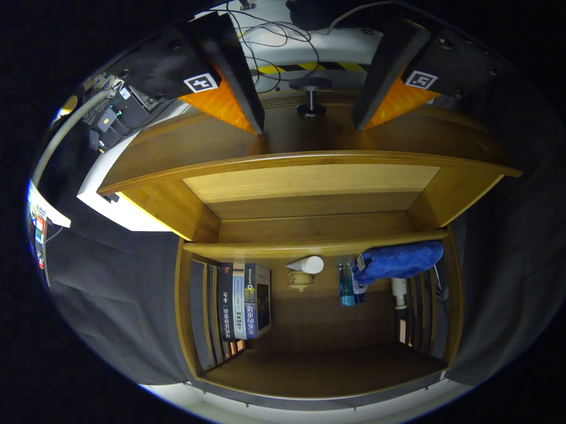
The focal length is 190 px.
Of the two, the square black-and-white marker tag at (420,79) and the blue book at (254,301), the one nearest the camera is the square black-and-white marker tag.
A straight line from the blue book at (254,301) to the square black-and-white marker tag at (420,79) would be 21.4 inches long.
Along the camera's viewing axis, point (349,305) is 18.4 inches out.
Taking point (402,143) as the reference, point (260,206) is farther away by 12.9 inches.
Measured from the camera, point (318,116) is 5.5 inches away.
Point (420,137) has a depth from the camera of 4.6 inches.
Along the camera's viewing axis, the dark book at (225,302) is 17.9 inches out.
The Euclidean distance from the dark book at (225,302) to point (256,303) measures 3.4 inches.
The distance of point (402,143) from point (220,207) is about 16.3 inches.
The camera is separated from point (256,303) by 18.1 inches.
